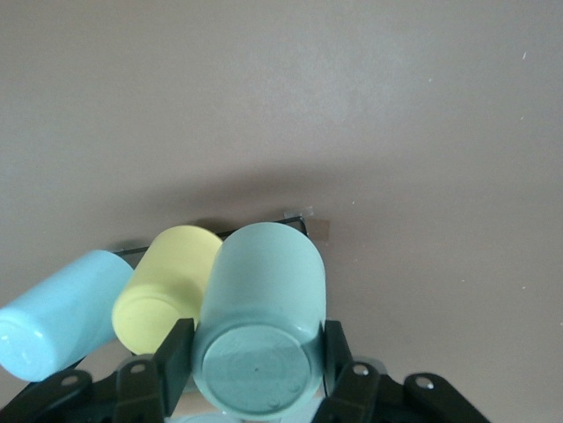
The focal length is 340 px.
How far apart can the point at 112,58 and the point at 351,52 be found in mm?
232

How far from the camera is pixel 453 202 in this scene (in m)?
0.352

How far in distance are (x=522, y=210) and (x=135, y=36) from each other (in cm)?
42.6

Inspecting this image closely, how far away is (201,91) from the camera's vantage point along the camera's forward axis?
33.4 cm

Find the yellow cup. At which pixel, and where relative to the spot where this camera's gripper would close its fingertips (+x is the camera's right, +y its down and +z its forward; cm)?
(163, 285), offset (-6.7, -1.3, 5.5)

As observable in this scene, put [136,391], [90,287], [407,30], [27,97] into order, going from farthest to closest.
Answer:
[27,97] > [407,30] > [90,287] > [136,391]

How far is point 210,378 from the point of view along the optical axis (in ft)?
0.459

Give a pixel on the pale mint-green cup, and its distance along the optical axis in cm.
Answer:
(264, 291), 14.8 cm

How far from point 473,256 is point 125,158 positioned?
38.4cm

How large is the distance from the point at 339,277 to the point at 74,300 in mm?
250

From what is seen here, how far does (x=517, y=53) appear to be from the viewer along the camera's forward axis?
317 mm

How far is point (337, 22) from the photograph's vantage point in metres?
0.316

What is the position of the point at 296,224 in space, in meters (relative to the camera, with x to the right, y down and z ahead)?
(0.014, 0.012, 0.360)

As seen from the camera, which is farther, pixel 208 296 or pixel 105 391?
pixel 208 296

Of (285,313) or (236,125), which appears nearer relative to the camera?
(285,313)

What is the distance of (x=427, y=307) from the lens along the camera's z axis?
1.248 ft

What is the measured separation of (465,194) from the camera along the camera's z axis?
35.0 centimetres

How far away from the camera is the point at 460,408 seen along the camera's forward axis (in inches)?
3.70

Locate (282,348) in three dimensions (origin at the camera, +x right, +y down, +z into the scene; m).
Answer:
(0.000, 0.054, 0.135)
